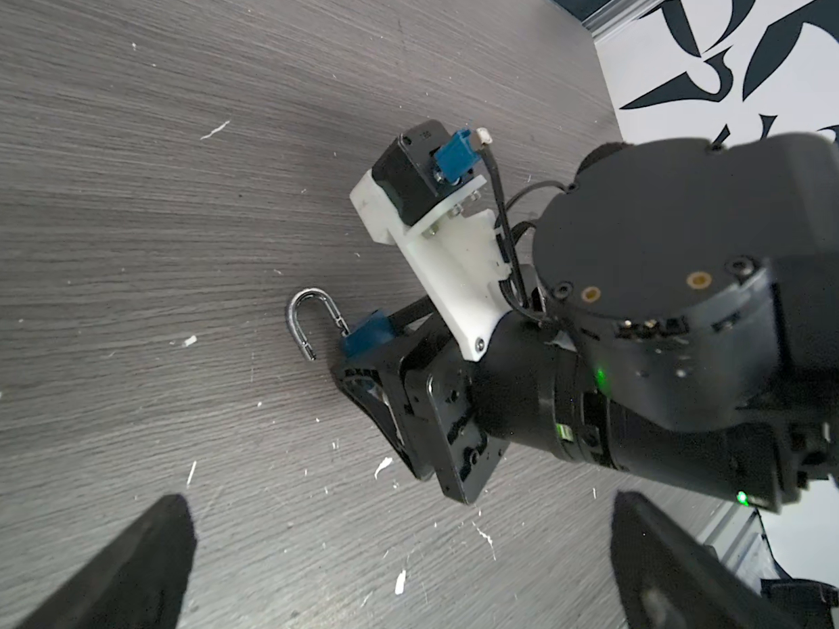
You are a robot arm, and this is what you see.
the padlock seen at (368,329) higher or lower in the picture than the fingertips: higher
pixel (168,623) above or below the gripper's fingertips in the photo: below
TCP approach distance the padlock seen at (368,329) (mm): 172
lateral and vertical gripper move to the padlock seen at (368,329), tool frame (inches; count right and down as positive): [-0.6, 2.8]
